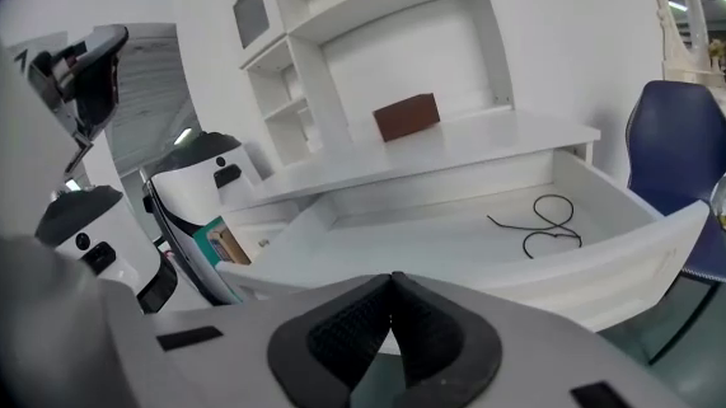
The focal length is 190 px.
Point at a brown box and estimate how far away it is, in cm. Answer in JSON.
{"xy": [404, 117], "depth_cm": 57.7}
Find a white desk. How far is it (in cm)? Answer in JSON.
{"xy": [421, 158], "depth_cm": 32.5}
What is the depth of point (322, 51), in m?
0.78
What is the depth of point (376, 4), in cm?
56.5
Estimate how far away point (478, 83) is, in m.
0.72
